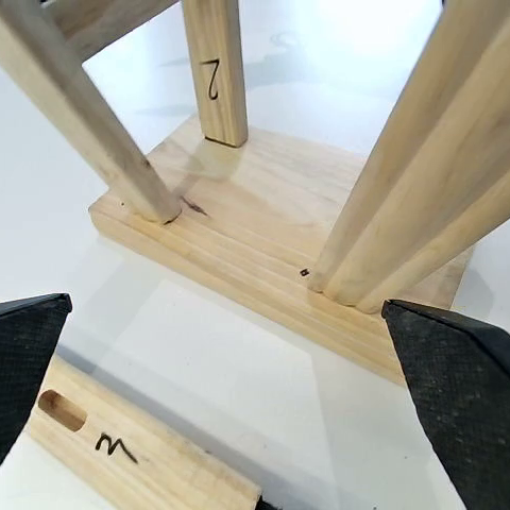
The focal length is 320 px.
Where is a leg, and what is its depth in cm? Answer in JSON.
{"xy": [211, 20], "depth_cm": 20.4}
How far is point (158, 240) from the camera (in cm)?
21.4
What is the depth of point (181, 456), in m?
0.133
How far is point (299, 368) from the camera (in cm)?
17.8
